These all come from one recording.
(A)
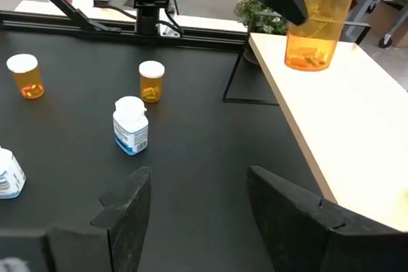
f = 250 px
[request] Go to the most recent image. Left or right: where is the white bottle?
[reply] left
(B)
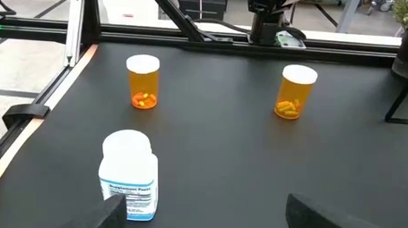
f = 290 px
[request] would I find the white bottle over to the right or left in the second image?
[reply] left
